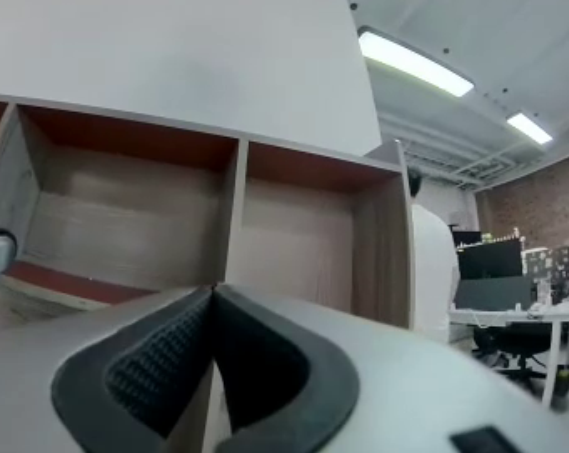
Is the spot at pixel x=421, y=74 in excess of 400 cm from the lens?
nope
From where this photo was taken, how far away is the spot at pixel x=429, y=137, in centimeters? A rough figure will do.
329 cm
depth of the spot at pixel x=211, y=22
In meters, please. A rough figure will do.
0.47 m
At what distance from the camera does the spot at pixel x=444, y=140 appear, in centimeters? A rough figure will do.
338 cm
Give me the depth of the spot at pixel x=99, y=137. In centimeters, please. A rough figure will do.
27 cm
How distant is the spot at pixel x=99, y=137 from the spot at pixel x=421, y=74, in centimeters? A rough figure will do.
214 cm
